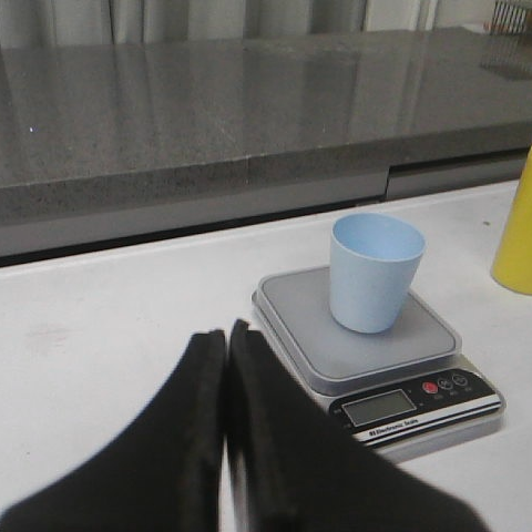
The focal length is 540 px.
Would the cup go between two walls 10 cm apart? yes
What's your best estimate of how long the cup is (centimeters)? ~10.3 cm
How far does the scale at 398,387 sit from the cup at 376,248 (centimeters)? ~11.8 cm
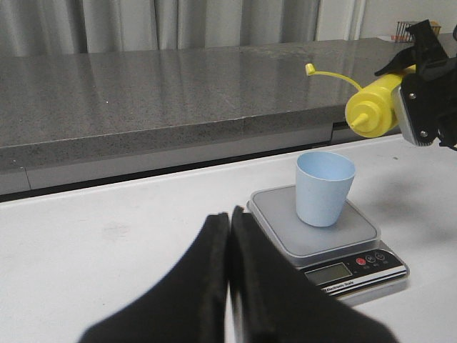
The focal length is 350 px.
How far does the cup at 324,173 sit from the scale at 343,257 (centimeters)? ~11.4 cm
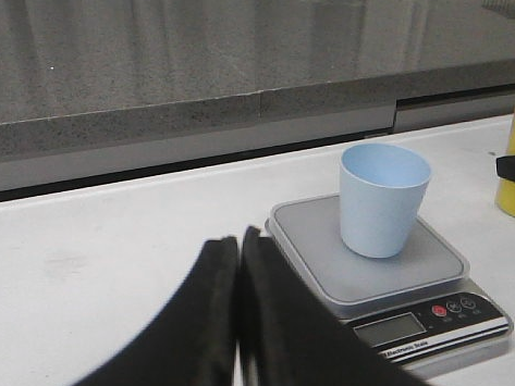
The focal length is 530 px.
How far does the cup at 383,176 sit from the scale at 413,304 (centimeters)? ~11.4 cm
